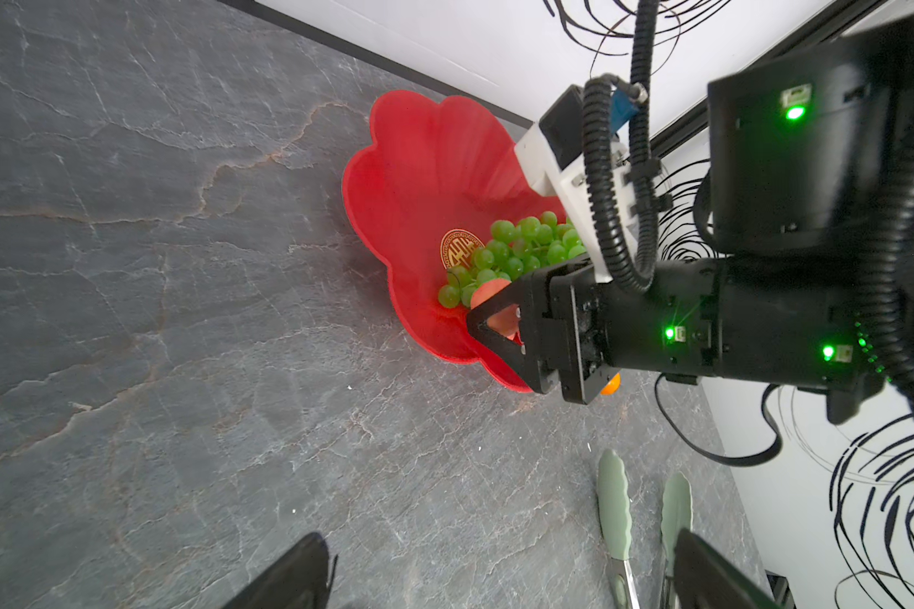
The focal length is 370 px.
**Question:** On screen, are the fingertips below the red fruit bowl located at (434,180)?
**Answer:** Yes.

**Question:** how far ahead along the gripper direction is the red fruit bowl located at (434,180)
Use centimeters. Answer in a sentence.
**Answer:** Ignoring sideways offset, the red fruit bowl located at (434,180) is ahead of the fingertips along the tool axis by 30.9 centimeters.

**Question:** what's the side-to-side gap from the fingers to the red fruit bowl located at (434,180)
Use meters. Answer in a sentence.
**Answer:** Measured sideways from the fingers, the position of the red fruit bowl located at (434,180) is 0.059 meters to the left.

